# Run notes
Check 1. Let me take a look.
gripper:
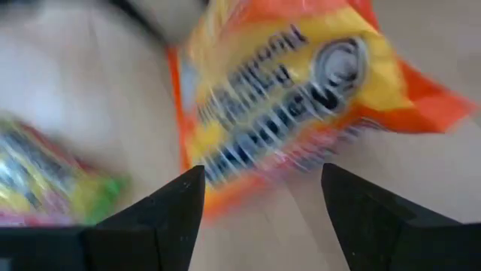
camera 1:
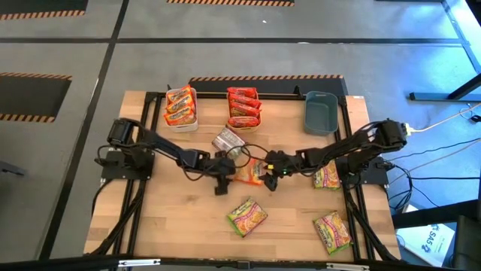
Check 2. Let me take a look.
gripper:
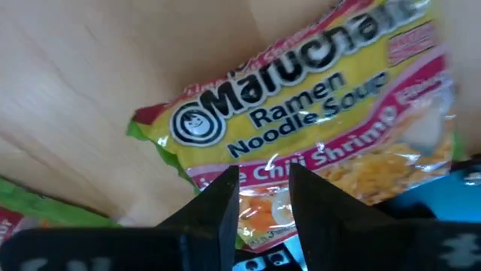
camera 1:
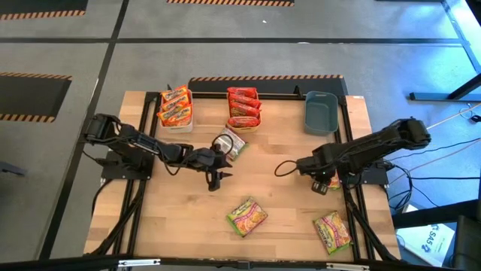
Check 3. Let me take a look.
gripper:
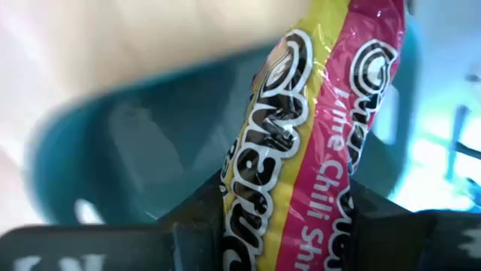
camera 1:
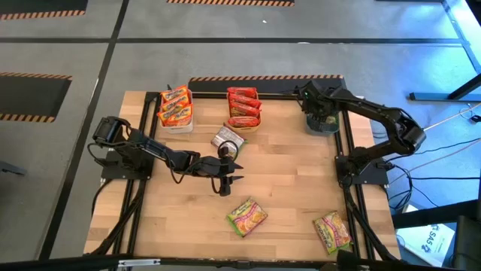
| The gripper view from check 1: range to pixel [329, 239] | 120 mm |
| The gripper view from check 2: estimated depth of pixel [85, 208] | 174 mm |
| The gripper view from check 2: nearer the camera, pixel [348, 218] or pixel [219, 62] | pixel [348, 218] |
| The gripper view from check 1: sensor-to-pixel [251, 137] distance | 115 mm |
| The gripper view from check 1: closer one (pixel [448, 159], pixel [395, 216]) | pixel [395, 216] |
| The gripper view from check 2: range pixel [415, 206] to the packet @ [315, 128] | 97 mm |
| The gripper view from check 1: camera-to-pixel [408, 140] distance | 121 mm |
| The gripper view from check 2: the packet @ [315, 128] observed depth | 109 mm |
